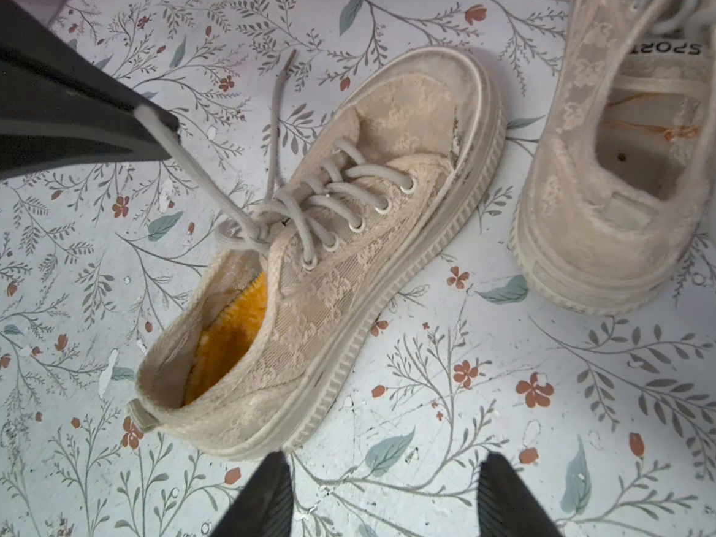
From the wrist camera view, how far is the shoe at (669, 54) from the fingertips?
[A] 0.20 m
[B] 0.30 m
=> A
Robot, how far are your fingertips from the fuzzy orange insole?
[A] 0.15 m
[B] 0.04 m
[C] 0.08 m
[D] 0.27 m
=> A
